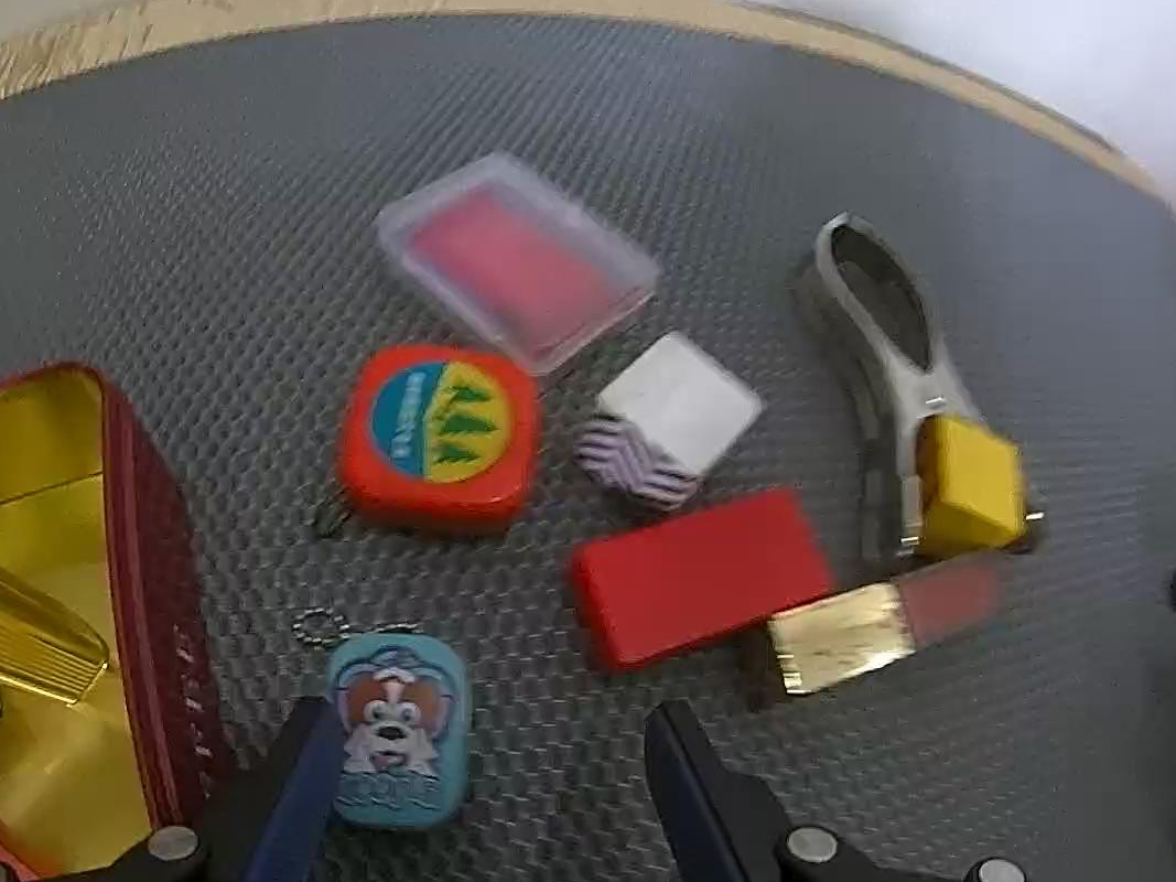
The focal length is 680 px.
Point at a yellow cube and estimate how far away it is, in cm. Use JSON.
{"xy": [972, 481], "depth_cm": 15.0}
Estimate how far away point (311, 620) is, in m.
0.16
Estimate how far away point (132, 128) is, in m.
0.22
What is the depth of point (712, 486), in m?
0.18
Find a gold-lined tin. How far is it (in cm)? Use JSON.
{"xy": [63, 475], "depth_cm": 15.3}
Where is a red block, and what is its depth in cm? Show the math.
Pixel: (697, 591)
Opposite edges: (681, 514), (722, 636)
Apparent size = √((722 - 681)² + (636 - 514)²) = 129 px
True size ≈ 3.0 cm
Depth = focal length × true size / apparent size = 680 × 3.0 / 129 = 15.8 cm
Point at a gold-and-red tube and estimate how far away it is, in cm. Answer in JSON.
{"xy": [878, 624], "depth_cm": 14.5}
